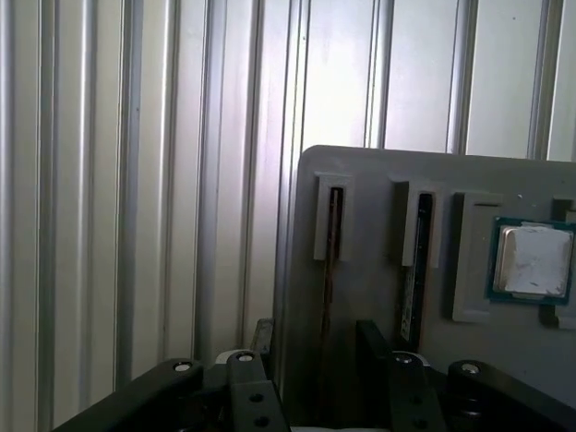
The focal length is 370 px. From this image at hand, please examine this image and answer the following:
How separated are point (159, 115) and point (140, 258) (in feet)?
0.228

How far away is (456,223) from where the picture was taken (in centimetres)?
16.0

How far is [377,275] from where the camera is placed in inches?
6.54

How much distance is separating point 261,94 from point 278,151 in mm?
28

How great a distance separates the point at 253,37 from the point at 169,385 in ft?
0.491

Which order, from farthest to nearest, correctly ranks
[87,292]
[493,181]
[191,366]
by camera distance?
[87,292] > [493,181] > [191,366]

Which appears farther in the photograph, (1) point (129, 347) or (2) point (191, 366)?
(1) point (129, 347)

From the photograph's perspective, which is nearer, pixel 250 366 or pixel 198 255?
pixel 250 366

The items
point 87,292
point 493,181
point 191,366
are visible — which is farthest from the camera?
point 87,292

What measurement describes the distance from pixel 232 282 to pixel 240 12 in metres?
0.128

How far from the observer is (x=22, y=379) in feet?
0.602

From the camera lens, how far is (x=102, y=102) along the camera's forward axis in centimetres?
17.5

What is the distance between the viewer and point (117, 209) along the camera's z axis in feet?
0.583

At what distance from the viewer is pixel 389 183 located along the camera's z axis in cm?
16.2

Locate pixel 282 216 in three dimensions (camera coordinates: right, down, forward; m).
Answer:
(-0.002, 0.000, 0.175)

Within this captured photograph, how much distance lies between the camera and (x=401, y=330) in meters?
0.165

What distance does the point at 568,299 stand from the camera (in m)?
0.156

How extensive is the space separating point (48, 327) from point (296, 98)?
167mm

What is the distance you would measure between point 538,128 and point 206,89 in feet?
0.517

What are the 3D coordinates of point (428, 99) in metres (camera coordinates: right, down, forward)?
(0.066, -0.054, 0.169)

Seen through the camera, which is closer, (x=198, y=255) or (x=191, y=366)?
(x=191, y=366)

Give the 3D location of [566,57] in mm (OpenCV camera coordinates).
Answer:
(129, -73, 167)

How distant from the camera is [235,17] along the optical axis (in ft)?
0.559
